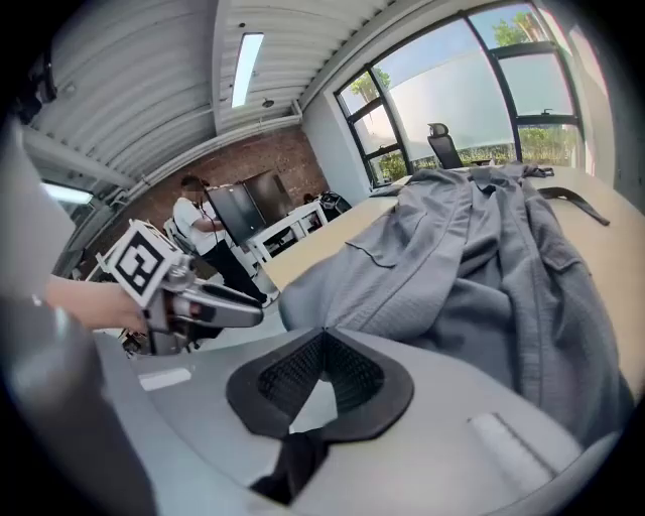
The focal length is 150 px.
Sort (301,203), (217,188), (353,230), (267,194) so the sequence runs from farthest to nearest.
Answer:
(301,203), (267,194), (217,188), (353,230)

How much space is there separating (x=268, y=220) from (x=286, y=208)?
22.3 cm

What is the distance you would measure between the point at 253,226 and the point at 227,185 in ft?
1.227

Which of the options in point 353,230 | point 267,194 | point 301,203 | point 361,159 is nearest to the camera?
point 353,230

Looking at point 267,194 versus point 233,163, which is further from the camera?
point 233,163

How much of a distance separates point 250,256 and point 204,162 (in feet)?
6.668

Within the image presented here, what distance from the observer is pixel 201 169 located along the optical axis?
6.877 ft

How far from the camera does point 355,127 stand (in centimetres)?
236.6

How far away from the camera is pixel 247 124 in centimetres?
228.2

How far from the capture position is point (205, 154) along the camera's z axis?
2.027 meters

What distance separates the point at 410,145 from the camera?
6.259ft

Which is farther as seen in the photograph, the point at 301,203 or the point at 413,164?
the point at 301,203

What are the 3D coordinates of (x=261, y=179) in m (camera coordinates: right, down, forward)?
(-0.599, -0.671, 1.219)

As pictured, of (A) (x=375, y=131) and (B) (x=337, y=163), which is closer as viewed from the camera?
(A) (x=375, y=131)

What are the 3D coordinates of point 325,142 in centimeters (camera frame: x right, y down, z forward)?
(-6.8, -235.3, 276.7)

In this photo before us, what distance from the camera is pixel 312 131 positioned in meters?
2.785

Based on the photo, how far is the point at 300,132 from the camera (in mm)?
2913

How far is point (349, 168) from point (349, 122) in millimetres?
915

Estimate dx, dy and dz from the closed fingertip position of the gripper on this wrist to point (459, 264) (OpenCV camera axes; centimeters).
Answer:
(17.1, -4.0, 4.9)

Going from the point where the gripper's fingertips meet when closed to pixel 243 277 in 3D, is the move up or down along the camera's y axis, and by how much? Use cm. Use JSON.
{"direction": "down", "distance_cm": 17.5}

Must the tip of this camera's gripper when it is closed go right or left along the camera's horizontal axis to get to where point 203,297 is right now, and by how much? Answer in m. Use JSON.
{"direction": "left", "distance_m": 0.138}

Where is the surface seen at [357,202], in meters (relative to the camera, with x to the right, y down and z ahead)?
(0.629, -1.135, 3.153)

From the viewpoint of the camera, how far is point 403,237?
0.840 feet

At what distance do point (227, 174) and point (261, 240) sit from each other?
227.8cm

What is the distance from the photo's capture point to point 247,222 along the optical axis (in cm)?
108.2

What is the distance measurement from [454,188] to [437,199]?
0.089 meters

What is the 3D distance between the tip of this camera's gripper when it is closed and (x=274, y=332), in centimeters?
141.9
